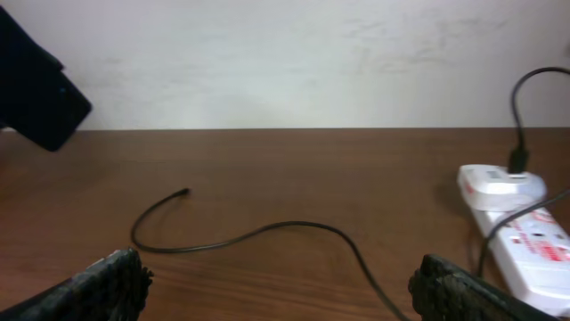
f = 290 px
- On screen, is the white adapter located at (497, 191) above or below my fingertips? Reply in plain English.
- The white adapter located at (497, 191) appears above the fingertips in the image.
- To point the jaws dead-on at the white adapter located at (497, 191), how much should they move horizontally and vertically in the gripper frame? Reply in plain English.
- Shift 22.7 centimetres right and 8.6 centimetres down.
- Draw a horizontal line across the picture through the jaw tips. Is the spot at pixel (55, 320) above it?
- No.
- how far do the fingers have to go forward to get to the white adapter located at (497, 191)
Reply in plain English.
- Looks like 19.3 centimetres.
